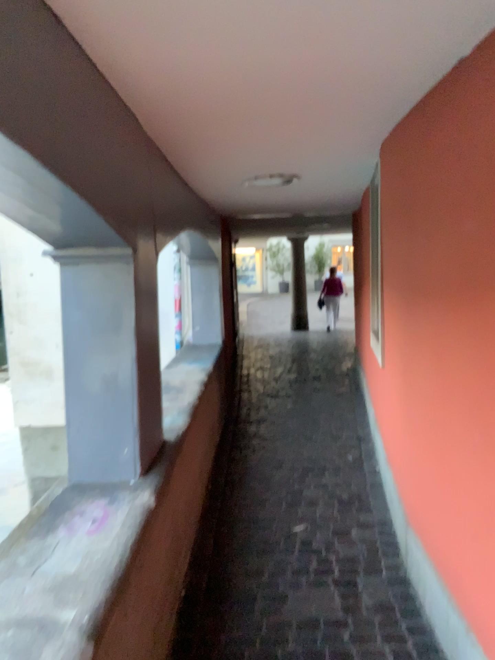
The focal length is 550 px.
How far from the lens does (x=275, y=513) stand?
3.02 meters

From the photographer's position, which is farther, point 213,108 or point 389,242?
point 389,242

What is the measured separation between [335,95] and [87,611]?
174 centimetres

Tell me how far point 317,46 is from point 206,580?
82.4 inches

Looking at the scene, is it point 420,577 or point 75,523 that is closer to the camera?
point 75,523

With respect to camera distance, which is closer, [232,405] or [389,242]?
[389,242]

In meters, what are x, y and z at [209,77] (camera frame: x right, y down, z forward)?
(-0.11, -0.74, 1.68)

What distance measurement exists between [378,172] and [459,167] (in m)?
1.30

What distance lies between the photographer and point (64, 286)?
6.57 ft

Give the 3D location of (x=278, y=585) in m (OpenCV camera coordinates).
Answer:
(0.14, 1.11, 2.34)

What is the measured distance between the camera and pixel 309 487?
335cm

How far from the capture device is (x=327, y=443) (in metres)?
4.18

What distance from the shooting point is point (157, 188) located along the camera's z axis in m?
2.51

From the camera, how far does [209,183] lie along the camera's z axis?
3637 mm

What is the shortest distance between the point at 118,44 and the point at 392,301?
159cm

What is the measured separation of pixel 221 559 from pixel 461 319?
5.18 feet

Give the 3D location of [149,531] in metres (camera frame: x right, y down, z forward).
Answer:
(-0.32, 0.68, 1.81)

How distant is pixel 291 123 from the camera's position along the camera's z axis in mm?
2281

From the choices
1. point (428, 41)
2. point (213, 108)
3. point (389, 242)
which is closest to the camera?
point (428, 41)

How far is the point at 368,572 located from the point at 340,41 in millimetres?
2082

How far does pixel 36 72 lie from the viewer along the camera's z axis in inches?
43.2

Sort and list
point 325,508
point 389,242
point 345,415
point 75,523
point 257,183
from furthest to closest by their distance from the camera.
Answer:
point 345,415 > point 257,183 > point 325,508 > point 389,242 > point 75,523

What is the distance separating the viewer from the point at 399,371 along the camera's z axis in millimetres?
2562
